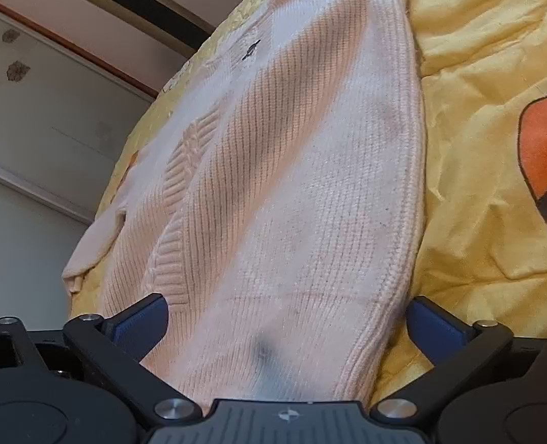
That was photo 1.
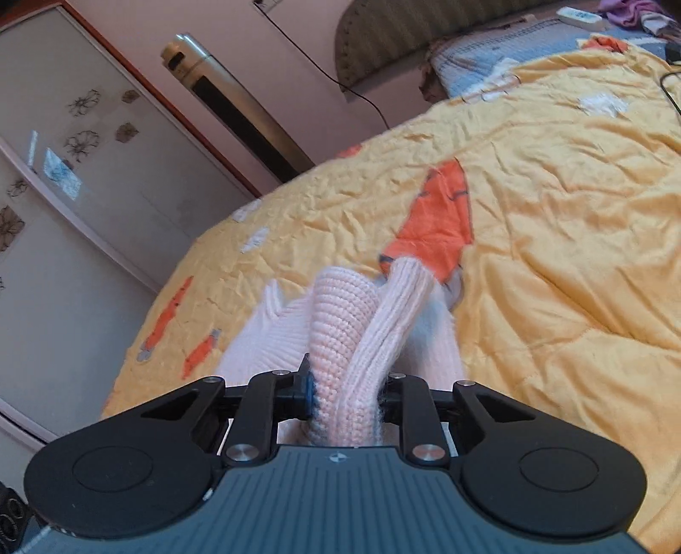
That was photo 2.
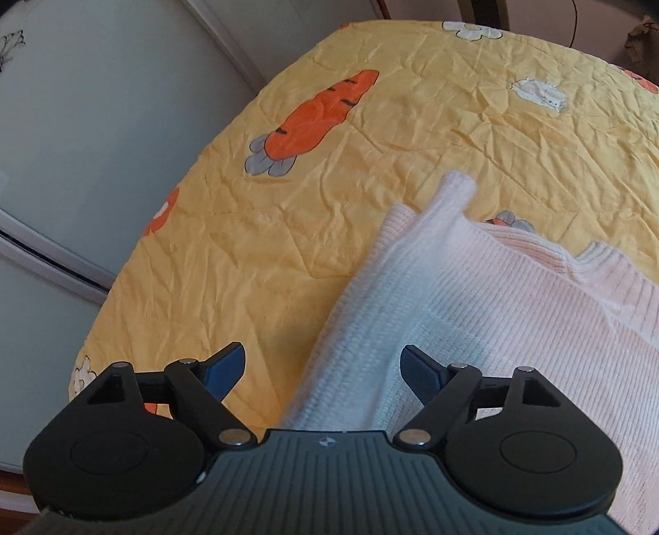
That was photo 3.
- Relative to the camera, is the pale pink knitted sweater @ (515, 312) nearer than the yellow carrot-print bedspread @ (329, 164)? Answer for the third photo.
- yes
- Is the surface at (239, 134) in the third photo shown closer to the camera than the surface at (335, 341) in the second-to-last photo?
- no
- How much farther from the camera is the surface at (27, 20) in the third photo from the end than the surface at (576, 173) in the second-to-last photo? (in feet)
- 3.4 ft
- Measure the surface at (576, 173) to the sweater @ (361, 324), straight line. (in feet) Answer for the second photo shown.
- ~0.8 ft
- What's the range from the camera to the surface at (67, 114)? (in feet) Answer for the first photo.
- ~4.0 ft
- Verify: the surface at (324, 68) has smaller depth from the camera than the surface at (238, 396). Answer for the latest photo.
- no
